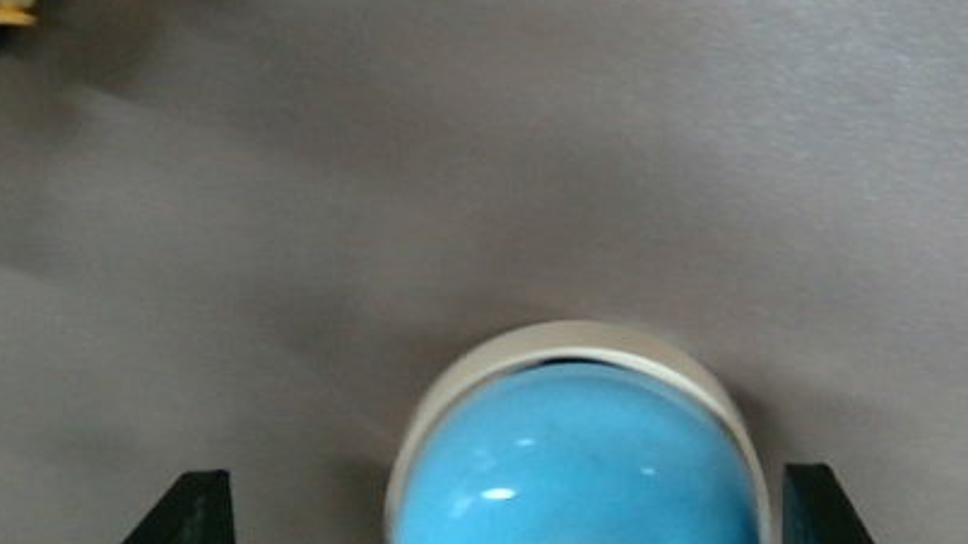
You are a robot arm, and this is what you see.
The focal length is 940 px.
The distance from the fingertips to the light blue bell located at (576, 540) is 3.7cm.
